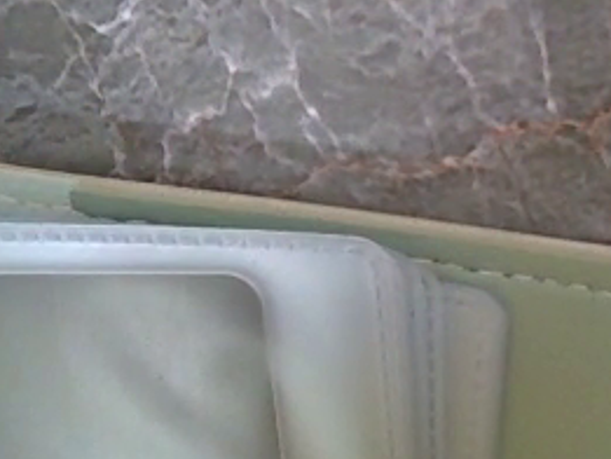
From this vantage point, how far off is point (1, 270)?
About 9.1 cm from the camera.
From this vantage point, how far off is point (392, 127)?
About 8.1 cm from the camera.
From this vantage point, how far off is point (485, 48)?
About 7.5 cm from the camera.
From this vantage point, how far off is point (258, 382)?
About 8.8 cm from the camera.
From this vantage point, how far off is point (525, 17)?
About 7.3 cm from the camera.
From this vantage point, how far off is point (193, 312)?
About 8.7 cm from the camera.
